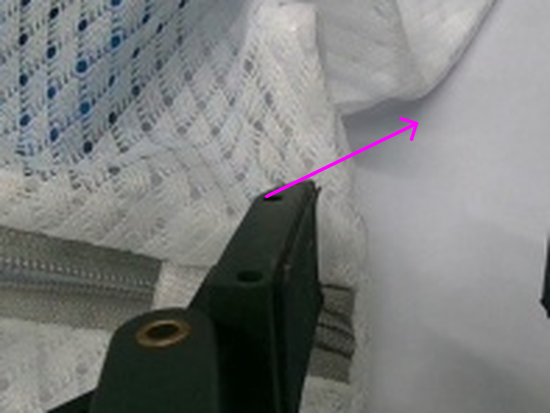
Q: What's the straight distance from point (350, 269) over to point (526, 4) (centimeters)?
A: 12.2 centimetres
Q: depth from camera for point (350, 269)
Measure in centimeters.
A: 10.8 centimetres
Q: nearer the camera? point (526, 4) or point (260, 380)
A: Point (260, 380)
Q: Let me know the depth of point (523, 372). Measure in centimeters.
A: 11.0 centimetres
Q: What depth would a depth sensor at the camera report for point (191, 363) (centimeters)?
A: 6.4 centimetres
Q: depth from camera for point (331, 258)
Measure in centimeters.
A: 10.5 centimetres
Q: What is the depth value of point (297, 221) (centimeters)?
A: 8.6 centimetres
